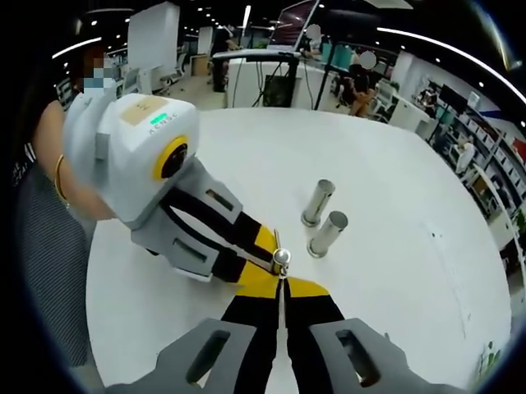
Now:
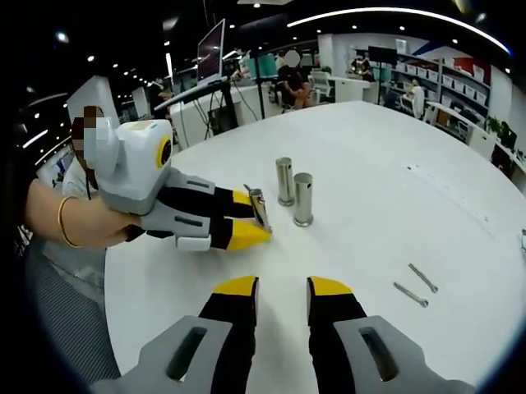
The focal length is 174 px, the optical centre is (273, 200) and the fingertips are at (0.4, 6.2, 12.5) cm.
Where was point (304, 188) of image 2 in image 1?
[335, 230]
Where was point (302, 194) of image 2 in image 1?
[329, 233]
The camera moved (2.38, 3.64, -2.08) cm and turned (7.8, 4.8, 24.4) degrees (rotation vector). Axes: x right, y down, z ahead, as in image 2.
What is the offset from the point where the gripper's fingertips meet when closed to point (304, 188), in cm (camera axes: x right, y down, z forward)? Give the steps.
In image 1: (335, 230)
Lens distortion: small
Corrected for the turn = (335, 230) rotated by (-7.8, -4.8, -24.4) degrees = (332, 228)
Parallax in y = 228 - 188 = 40 px
Pixels from centre = 228 - 200 = 28 px
Depth = (focal length * move down - pixels from centre * move ahead) / parallax = (174 * 3.64 - 28 * (-2.08)) / 40 = (633.36 - (-58.24)) / 40 = 691.6 / 40 = 17.3 cm
Right of the camera = (x - centre x) * depth / focal length = (304 - 273) * 17.3 / 174 = 3.1 cm
Down from the camera = (y - centre y) * depth / focal length = (188 - 200) * 17.3 / 174 = -1.2 cm
Offset = (right, down, depth) - fingertips = (3.1, -1.2, 17.3) - (0.4, 6.2, 12.5) = (2.7, -7.4, 4.8) cm
Between the fingers? no
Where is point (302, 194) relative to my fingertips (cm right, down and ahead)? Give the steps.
In image 1: (329, 233)
Lens distortion: small
Corrected for the turn = (329, 233) rotated by (-7.8, -4.8, -24.4) degrees = (328, 233)
Parallax in y = 233 - 194 = 39 px
Pixels from centre = 233 - 200 = 33 px
Depth = (focal length * move down - pixels from centre * move ahead) / parallax = (174 * 3.64 - 33 * (-2.08)) / 39 = (633.36 - (-68.64)) / 39 = 702 / 39 = 18.0 cm
Right of the camera ~ 2.9 cm
Down from the camera ~ -0.5 cm
Offset = (right, down, depth) - fingertips = (2.9, -0.5, 18.0) - (0.4, 6.2, 12.5) = (2.5, -6.7, 5.5) cm
Between the fingers? no
